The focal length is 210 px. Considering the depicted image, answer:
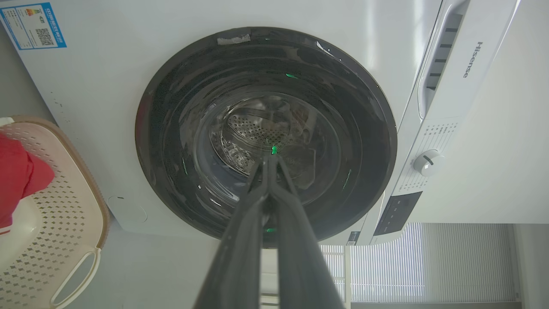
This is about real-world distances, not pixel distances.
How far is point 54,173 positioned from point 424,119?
2.326 ft

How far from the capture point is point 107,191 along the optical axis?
536 mm

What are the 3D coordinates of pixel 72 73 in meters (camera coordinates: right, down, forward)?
(-0.385, -0.142, 0.383)

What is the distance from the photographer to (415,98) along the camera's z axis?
14.86 inches

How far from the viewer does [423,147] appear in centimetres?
43.9

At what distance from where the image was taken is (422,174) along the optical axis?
1.514 ft

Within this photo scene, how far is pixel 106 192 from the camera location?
0.540 metres

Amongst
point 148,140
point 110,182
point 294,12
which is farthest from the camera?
point 110,182

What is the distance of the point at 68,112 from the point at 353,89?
0.570 m

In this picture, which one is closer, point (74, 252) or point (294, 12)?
point (294, 12)

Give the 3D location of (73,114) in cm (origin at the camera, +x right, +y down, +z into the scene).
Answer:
(-42.7, -7.1, 43.0)

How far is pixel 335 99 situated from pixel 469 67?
245 mm

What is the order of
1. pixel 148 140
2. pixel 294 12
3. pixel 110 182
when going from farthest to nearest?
1. pixel 110 182
2. pixel 148 140
3. pixel 294 12

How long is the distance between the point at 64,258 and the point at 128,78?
0.383m

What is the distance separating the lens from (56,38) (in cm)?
35.2

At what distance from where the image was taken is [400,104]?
1.259 feet

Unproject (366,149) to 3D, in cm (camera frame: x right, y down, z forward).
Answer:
(17.4, 0.4, 39.5)

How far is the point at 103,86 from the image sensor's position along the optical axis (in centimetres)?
39.1

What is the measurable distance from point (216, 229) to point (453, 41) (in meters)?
0.596

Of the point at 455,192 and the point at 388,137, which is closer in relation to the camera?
the point at 388,137

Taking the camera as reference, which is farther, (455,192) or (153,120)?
(455,192)

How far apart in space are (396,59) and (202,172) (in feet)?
1.432

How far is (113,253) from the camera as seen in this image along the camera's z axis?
0.611 m
